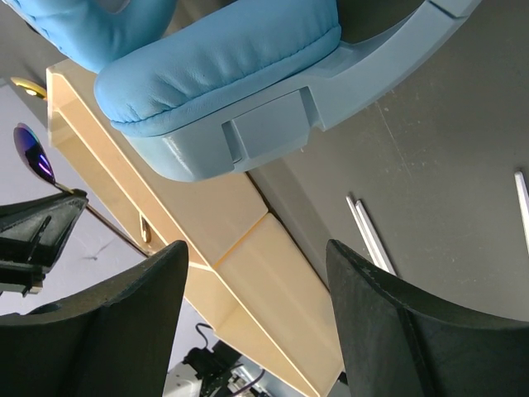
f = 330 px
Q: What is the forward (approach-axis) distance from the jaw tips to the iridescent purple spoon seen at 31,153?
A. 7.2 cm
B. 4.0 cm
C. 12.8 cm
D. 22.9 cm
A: C
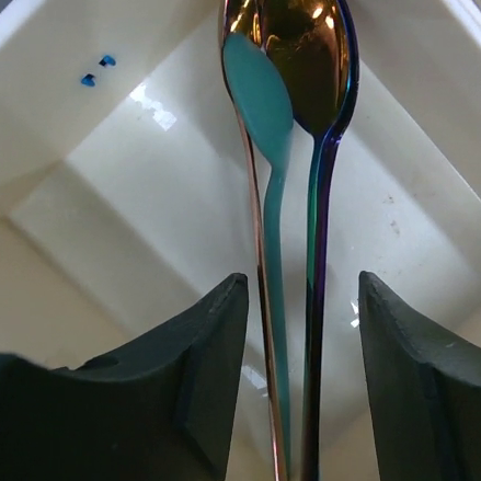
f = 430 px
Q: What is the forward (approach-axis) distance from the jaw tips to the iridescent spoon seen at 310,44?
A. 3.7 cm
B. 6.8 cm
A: A
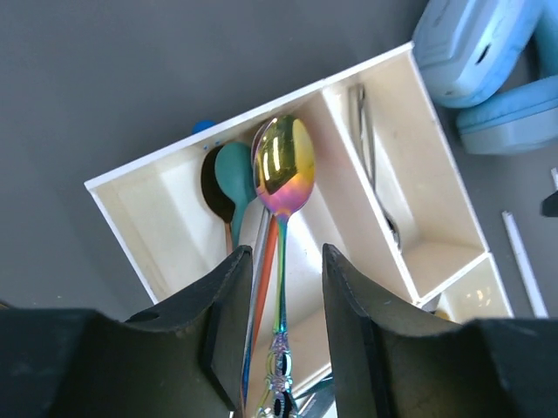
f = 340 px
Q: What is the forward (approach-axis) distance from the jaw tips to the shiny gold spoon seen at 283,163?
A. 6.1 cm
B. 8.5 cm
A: B
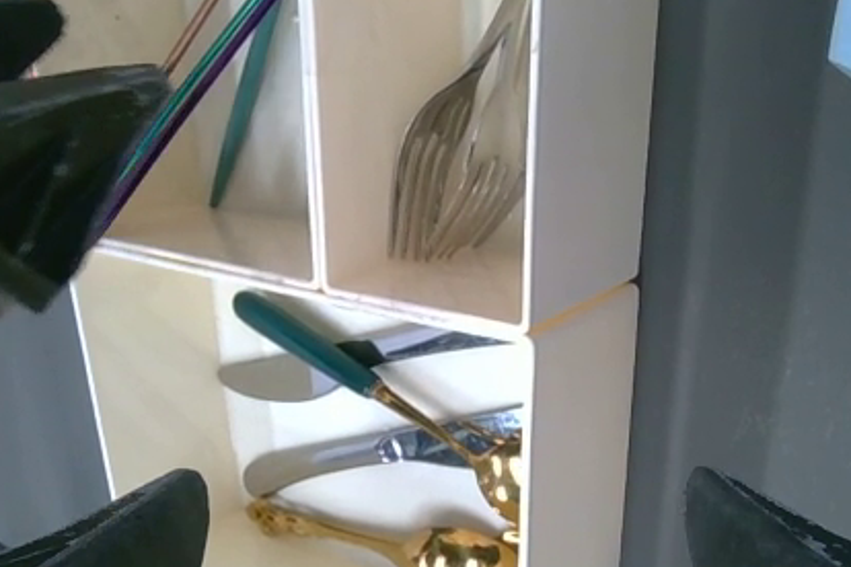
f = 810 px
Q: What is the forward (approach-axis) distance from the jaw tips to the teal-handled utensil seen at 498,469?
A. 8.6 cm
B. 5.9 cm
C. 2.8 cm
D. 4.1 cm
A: A
